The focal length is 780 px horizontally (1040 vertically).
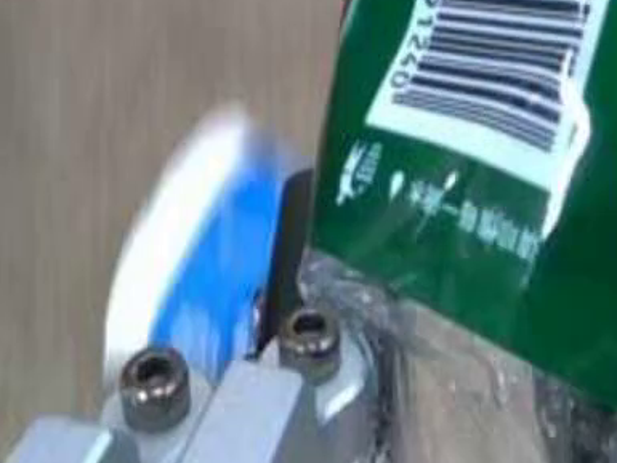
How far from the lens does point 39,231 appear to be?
50.0 cm

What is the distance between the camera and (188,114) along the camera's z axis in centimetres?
53.3

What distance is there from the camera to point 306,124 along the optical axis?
0.52 meters

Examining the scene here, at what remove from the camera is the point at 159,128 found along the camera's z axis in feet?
1.74

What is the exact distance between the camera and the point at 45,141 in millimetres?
531

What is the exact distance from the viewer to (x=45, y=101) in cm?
54.5
